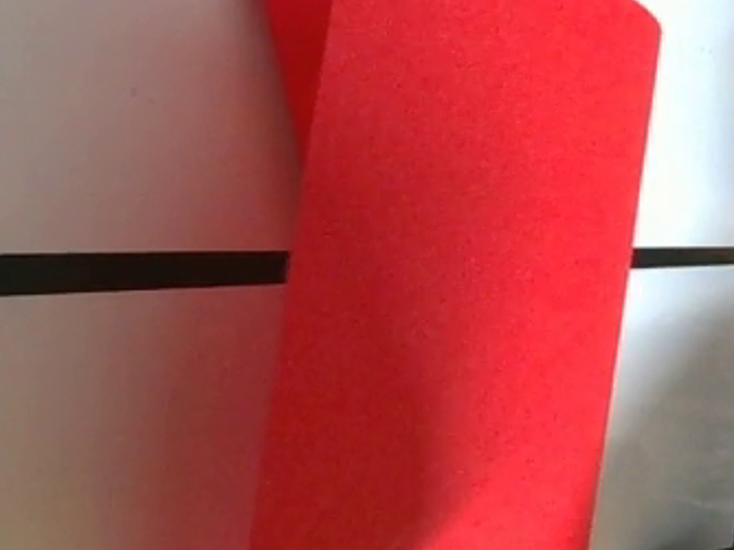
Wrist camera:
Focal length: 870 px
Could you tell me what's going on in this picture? It's a close-up of a bright red, folded, paper-like strip in front of a pale surface crossed by a dark horizontal band.
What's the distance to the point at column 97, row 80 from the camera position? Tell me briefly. Maybe 85 millimetres.
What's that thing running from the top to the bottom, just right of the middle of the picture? It's a flat, bright red strip that looks like folded paper or felt.
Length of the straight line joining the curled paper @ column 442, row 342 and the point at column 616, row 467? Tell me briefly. I get 83 millimetres.
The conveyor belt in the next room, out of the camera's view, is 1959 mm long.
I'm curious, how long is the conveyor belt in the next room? 1959 mm
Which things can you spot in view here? I can see a red folded strip, a pale whitish-grey surface and a dark horizontal band.
